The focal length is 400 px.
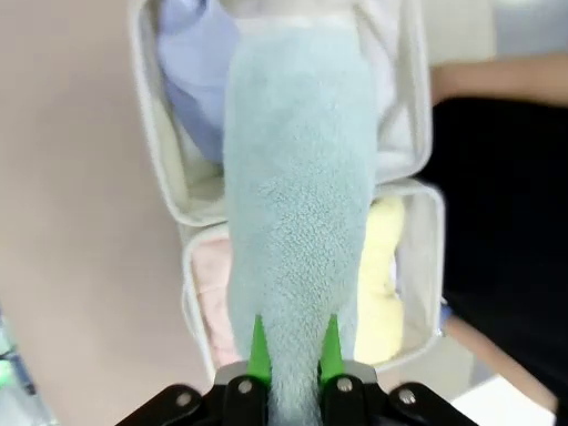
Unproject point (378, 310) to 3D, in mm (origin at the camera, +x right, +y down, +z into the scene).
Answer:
(105, 108, 432)

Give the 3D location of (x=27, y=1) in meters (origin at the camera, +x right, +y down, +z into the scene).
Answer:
(-0.303, -0.248, 0.357)

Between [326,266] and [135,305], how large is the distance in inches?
16.99

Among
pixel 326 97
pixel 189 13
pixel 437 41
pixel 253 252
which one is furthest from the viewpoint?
pixel 437 41

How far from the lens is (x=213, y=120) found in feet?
1.254

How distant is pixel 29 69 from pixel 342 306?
0.449 meters

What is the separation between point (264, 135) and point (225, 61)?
0.190m

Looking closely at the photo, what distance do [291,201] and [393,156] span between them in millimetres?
313

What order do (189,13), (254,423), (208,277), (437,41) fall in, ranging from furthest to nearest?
1. (437,41)
2. (208,277)
3. (189,13)
4. (254,423)

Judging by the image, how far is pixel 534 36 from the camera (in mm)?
1574

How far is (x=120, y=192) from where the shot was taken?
45.4 centimetres

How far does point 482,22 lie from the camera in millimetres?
1472

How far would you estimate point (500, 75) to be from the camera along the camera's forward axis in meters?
0.467

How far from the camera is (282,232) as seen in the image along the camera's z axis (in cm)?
14.1

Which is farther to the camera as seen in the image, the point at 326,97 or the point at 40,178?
the point at 40,178

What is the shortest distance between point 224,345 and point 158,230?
6.34 inches

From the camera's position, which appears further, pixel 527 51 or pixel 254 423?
pixel 527 51

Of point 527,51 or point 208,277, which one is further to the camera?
point 527,51

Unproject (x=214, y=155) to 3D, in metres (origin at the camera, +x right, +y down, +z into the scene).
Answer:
(-0.076, -0.063, 0.435)

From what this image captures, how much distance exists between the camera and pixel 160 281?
19.65 inches

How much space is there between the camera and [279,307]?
0.129 m

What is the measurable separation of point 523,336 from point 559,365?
0.067m

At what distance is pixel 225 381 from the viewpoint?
109mm
